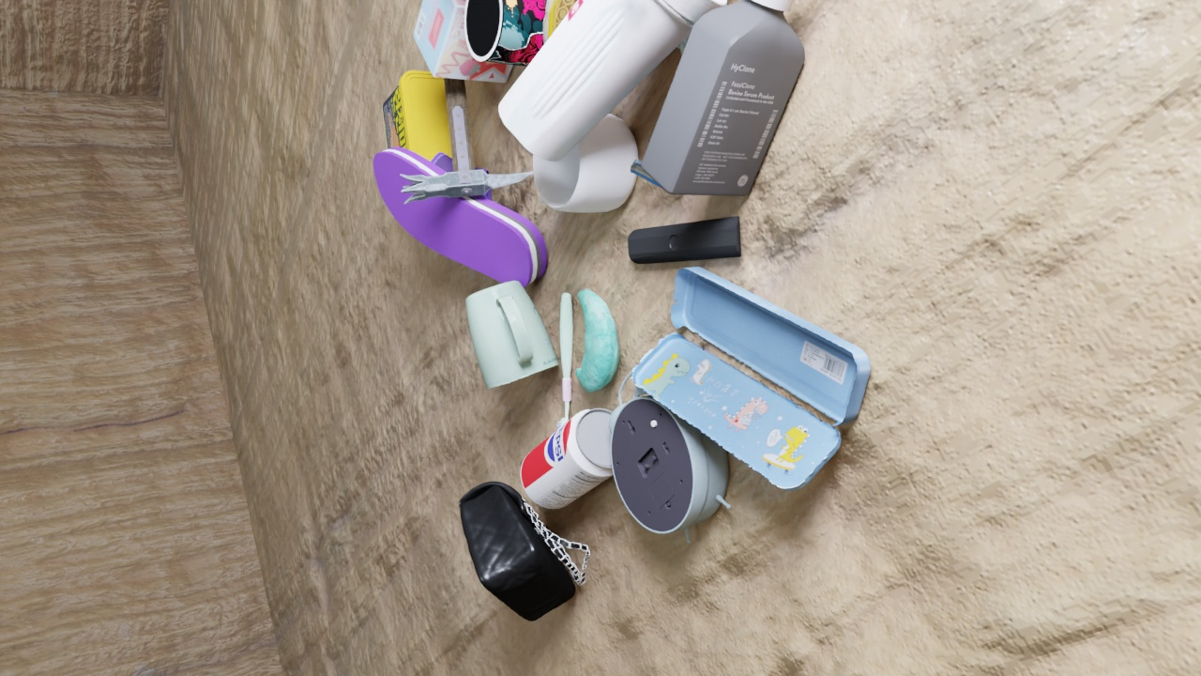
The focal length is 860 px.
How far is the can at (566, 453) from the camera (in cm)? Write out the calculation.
Edge pixels: (522, 490), (610, 434)
True size parallel to the image plane ≈ 10.7 cm
Apparent size = √((610 − 522)² + (490 − 434)²) = 104 px
Depth = focal length × true size ÷ apparent size = 860 × 10.7 ÷ 104 = 88.5 cm
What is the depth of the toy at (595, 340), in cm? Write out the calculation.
Edge pixels: (591, 290), (590, 392)
True size parallel to the image plane ≈ 10.4 cm
Apparent size = √((591 − 590)² + (392 − 290)²) = 102 px
Depth = focal length × true size ÷ apparent size = 860 × 10.4 ÷ 102 = 87.7 cm
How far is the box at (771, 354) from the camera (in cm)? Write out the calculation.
Edge pixels: (643, 355), (836, 453)
True size parallel to the image plane ≈ 17.3 cm
Apparent size = √((836 − 643)² + (453 − 355)²) = 216 px
Depth = focal length × true size ÷ apparent size = 860 × 17.3 ÷ 216 = 68.9 cm
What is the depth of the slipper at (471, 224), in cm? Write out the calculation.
Edge pixels: (375, 154), (537, 280)
True size parallel to the image plane ≈ 24.5 cm
Apparent size = √((537 − 375)² + (280 − 154)²) = 205 px
Depth = focal length × true size ÷ apparent size = 860 × 24.5 ÷ 205 = 102.8 cm
